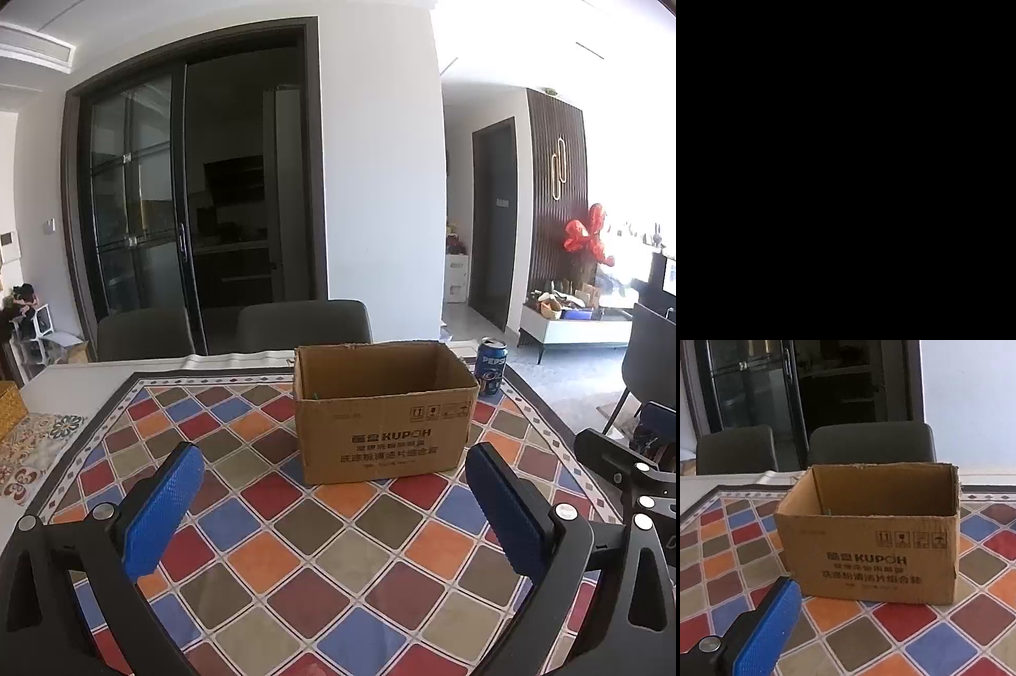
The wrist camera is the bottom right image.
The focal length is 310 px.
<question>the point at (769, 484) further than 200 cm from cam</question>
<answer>No.</answer>
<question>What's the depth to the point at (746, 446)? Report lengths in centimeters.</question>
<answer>~108.1 cm.</answer>
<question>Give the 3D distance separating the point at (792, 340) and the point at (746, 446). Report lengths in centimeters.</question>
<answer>~86.6 cm.</answer>
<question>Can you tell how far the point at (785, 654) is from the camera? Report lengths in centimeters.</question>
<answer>~38.2 cm.</answer>
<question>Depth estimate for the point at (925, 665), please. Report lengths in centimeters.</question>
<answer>~33.1 cm.</answer>
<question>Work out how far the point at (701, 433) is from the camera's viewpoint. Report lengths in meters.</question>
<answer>~1.997 m.</answer>
